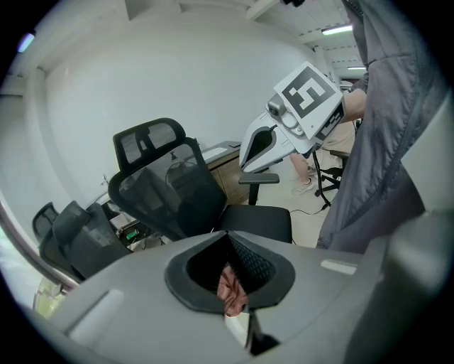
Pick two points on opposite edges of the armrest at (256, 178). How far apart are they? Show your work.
True size ≈ 23.2 cm
Opposite edges: (239, 178), (279, 179)
Apparent size = √((279 − 239)² + (179 − 178)²) = 40 px
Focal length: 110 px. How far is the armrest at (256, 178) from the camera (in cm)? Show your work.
Depth = focal length × true size / apparent size = 110 × 23.2 / 40 = 63.8 cm
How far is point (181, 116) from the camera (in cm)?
101.7
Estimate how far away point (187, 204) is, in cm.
51.4
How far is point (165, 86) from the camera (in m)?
0.82
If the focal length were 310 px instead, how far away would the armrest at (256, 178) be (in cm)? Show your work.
Depth = focal length × true size / apparent size = 310 × 23.2 / 40 = 179.8 cm
